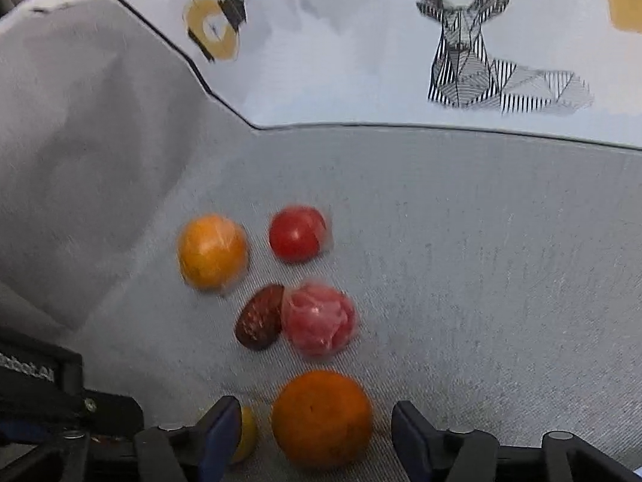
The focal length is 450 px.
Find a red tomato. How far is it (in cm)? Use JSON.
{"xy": [296, 232], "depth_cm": 22.3}
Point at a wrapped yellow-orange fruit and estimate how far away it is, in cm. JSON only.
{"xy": [211, 252], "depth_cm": 22.3}
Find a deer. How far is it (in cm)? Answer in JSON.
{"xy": [471, 50], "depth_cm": 29.7}
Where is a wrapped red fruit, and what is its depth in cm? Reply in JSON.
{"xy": [319, 319], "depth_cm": 18.5}
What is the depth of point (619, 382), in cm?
15.1
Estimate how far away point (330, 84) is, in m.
0.338
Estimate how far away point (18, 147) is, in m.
0.200
